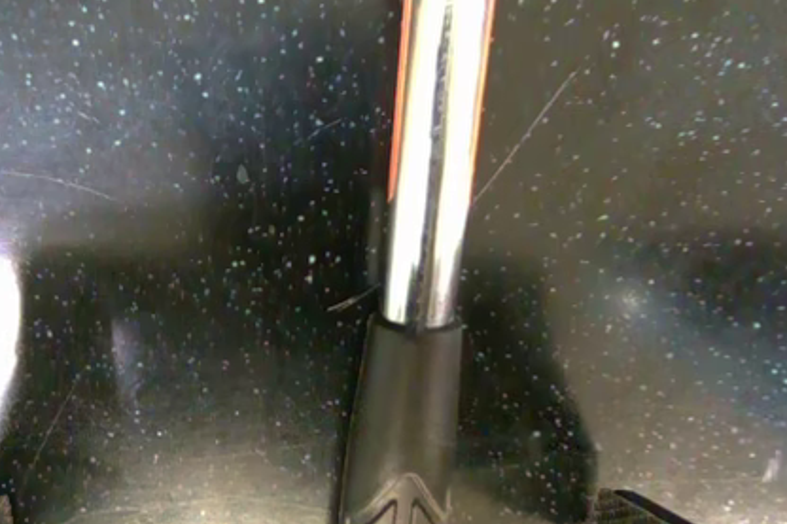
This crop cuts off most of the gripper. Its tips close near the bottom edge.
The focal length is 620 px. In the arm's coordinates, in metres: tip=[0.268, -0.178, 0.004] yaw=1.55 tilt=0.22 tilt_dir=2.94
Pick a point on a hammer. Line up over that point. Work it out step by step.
Hammer: at (420, 193)
Going straight down, the gripper lands at: (304, 494)
Error right in the picture: about 0.014 m
Error up in the picture: about 0.050 m
Picture right, in the arm's axes = (cos(yaw), sin(yaw)) = (cos(1.55), sin(1.55)) = (0.021, 1.000)
Picture up, in the arm's axes = (-sin(yaw), cos(yaw)) = (-1.000, 0.021)
Move = error right * picture right + error up * picture up = 0.014 * (0.021, 1.000) + 0.050 * (-1.000, 0.021) = (-0.050, 0.015) m
Target = tip + move = (0.268, -0.178) + (-0.050, 0.015) = (0.218, -0.163) m
Distance to move = sqrt((-0.050)^2 + 0.015^2) = 0.052 m
Lined up to begin with (within 0.02 m)? 0.052 >= 0.02, so no
